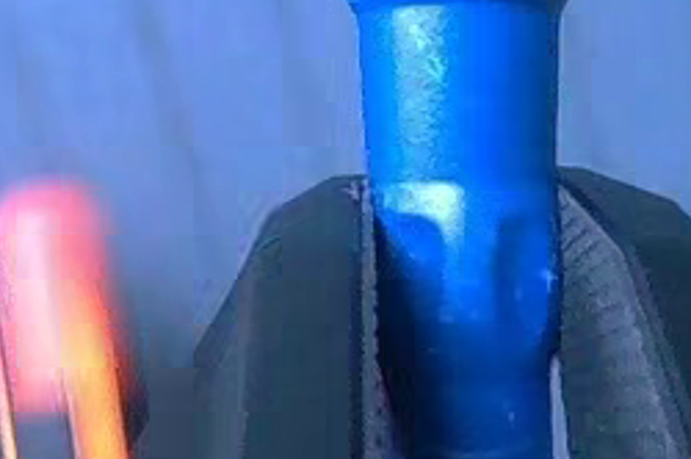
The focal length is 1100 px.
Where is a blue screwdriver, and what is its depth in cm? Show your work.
Location: (454, 134)
Opposite edges: (366, 149), (554, 149)
Span in pixels = 554 − 366 = 188 px
Actual span ≈ 1.6 cm
Depth = focal length × actual span ÷ span in pixels = 1100 × 1.6 ÷ 188 = 9.4 cm
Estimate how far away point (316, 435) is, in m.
0.07
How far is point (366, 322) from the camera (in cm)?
7.5
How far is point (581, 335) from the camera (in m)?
0.09
